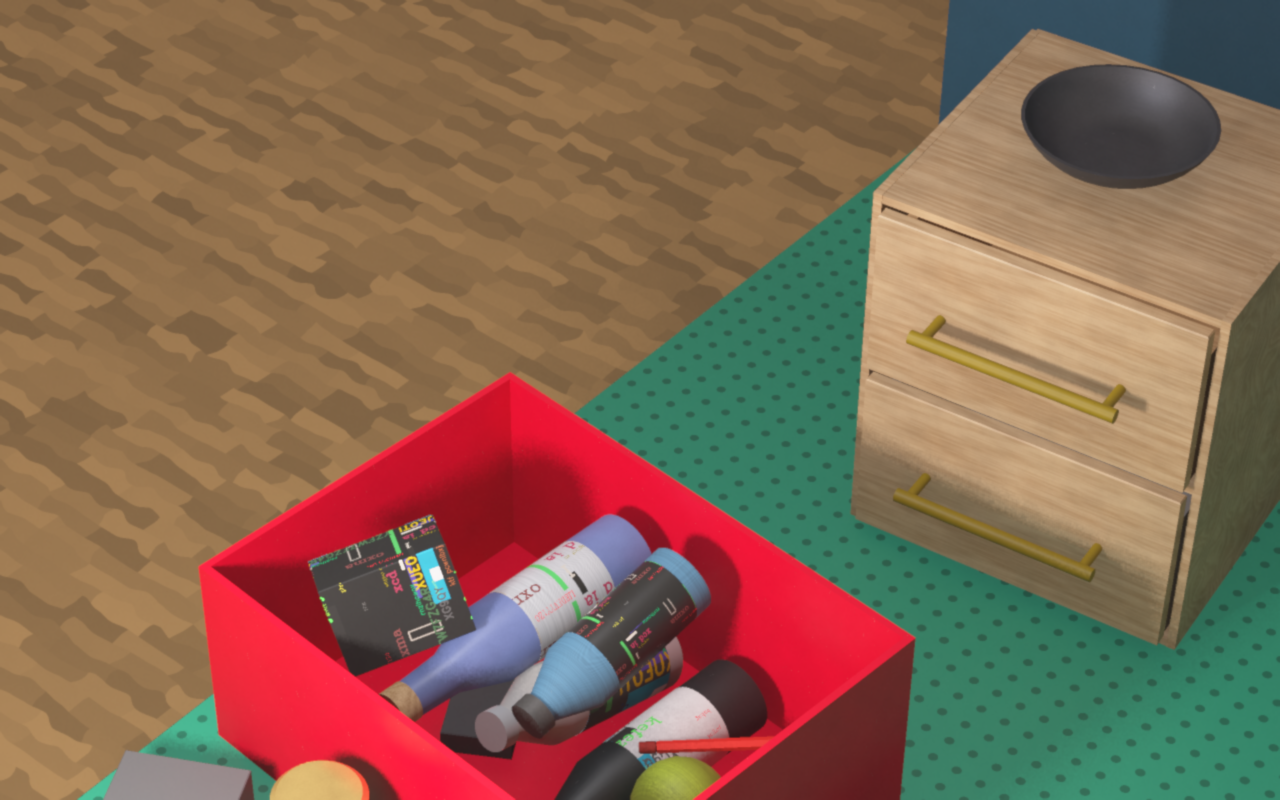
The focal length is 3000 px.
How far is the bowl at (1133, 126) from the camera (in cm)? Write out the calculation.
True size ≈ 14.4 cm
Opposite edges: (1023, 126), (1220, 126)
Apparent size = 1220 - 1023 = 197 px
Distance from the camera = focal length × true size / apparent size = 3000 × 14.4 / 197 = 219.3 cm
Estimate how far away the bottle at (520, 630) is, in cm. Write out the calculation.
True size ≈ 5.9 cm
Opposite edges: (493, 591), (540, 659)
Apparent size = √((540 - 493)² + (659 - 591)²) = 83 px
Distance from the camera = focal length × true size / apparent size = 3000 × 5.9 / 83 = 213.3 cm
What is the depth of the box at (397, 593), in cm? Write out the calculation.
True size ≈ 9.2 cm
Opposite edges: (329, 620), (454, 572)
Apparent size = √((454 - 329)² + (620 - 572)²) = 134 px
Distance from the camera = focal length × true size / apparent size = 3000 × 9.2 / 134 = 206.0 cm
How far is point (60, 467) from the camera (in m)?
3.34
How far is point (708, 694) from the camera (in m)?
2.15
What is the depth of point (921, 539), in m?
2.34
